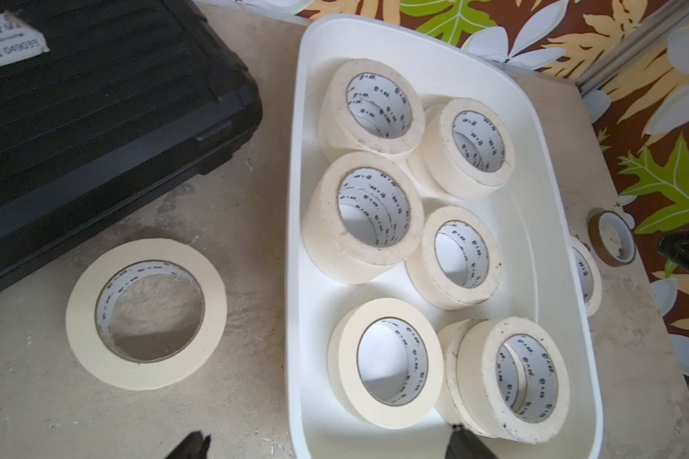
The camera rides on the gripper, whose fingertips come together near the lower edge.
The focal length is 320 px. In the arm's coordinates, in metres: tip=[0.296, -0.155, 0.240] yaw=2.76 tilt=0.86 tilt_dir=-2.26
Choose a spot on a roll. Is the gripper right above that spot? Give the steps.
Roll: at (364, 210)
Where the gripper would land: (253, 408)
Gap right in the image ≈ 0.115 m
Gap up in the image ≈ 0.211 m
Image right, in the arm's axes = (cos(yaw), sin(yaw)) = (cos(2.76), sin(2.76)) = (-0.928, 0.372)
Image up, in the arm's axes = (-sin(yaw), cos(yaw)) = (-0.372, -0.928)
Move = gap right × image right + gap up × image up = 0.115 × (-0.928, 0.372) + 0.211 × (-0.372, -0.928) = (-0.185, -0.153) m
Goal = tip + move = (0.296, -0.155) + (-0.185, -0.153) = (0.111, -0.308) m
Length of the move = √((-0.185)² + (-0.153)²) = 0.240 m
Lined up (within 0.02 m)? 0.240 ≥ 0.02, so no
